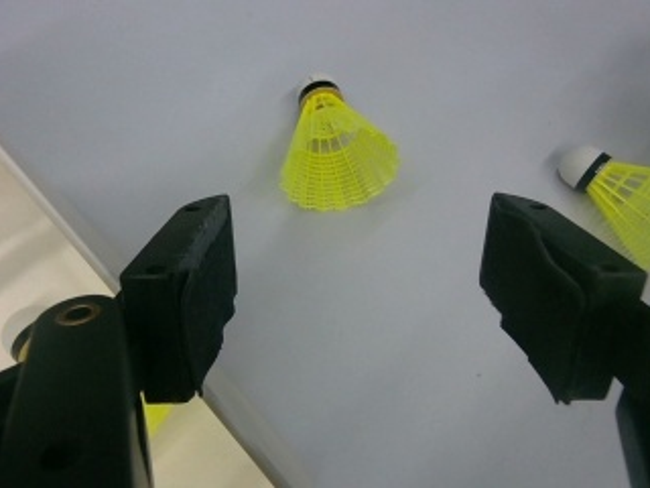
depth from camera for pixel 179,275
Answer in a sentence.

Seen from the camera, pixel 179,275 lies at a depth of 0.075 meters.

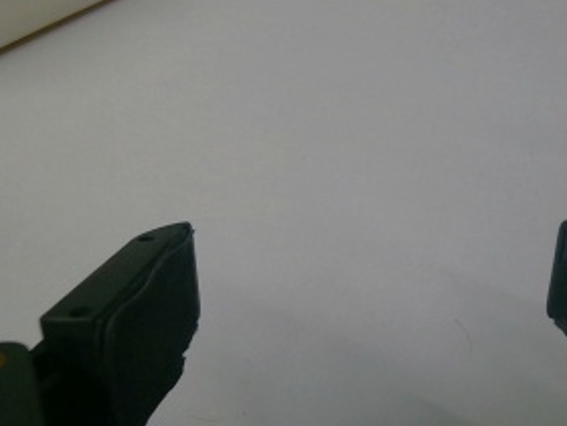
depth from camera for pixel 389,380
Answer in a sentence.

Seen from the camera, pixel 389,380 lies at a depth of 0.127 meters.

